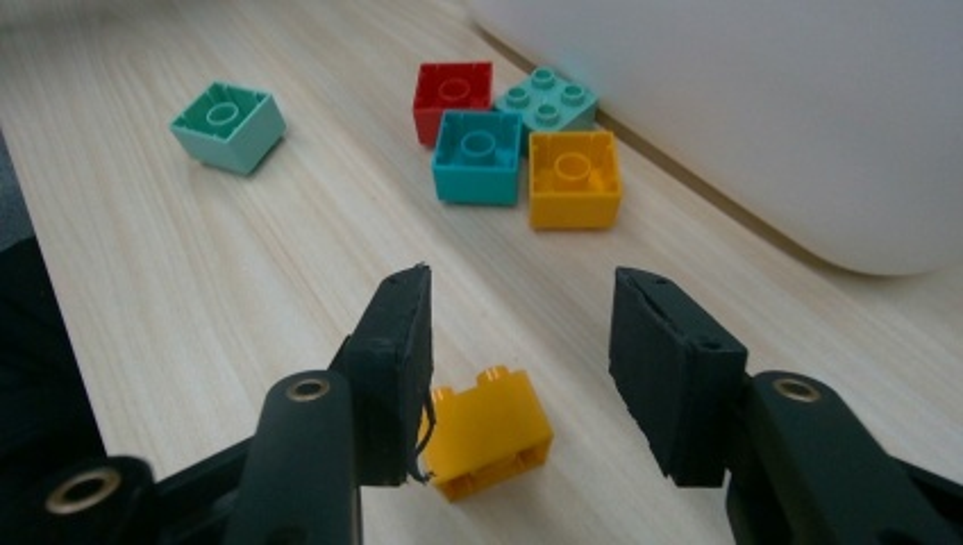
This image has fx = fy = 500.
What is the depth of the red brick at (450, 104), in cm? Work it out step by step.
Physical size ≈ 3.1 cm
Edge pixels: (414, 104), (489, 104)
Size in pixels = 489 - 414 = 75 px
Depth = focal length * physical size / size in pixels = 500 * 3.1 / 75 = 20.7 cm
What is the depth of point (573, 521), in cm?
13.7
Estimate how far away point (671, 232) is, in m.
0.187
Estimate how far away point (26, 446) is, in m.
0.248
